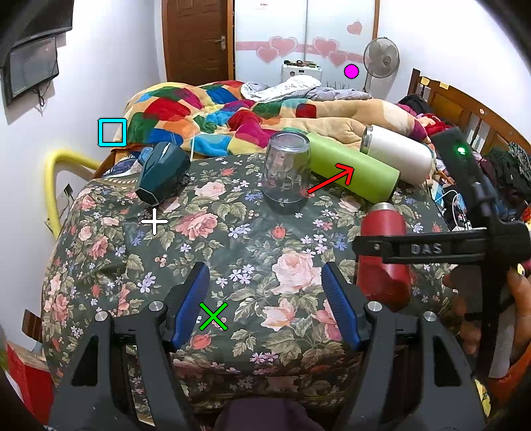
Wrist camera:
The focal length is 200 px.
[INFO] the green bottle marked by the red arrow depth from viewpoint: 10.8 in.
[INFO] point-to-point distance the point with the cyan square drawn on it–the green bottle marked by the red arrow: 72.9 in.
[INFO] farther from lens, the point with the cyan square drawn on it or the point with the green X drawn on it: The point with the cyan square drawn on it.
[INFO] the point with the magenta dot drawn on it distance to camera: 66.9 in.
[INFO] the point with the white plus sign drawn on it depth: 10.6 in.
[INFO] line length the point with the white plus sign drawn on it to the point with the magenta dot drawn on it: 93.9 in.
